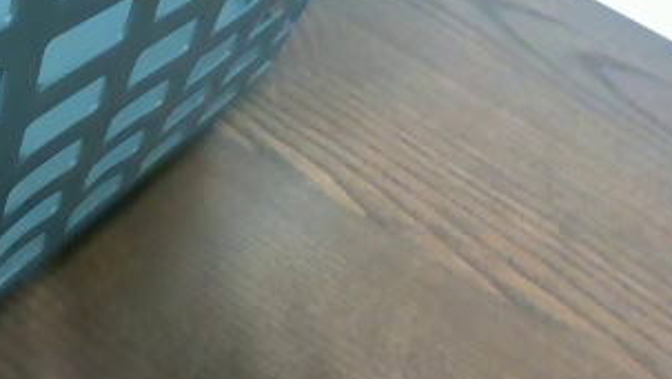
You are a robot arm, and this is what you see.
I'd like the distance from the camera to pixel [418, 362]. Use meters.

0.296 m

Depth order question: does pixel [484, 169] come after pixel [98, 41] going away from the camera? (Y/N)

Y

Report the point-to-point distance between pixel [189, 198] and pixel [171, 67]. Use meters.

0.118 m

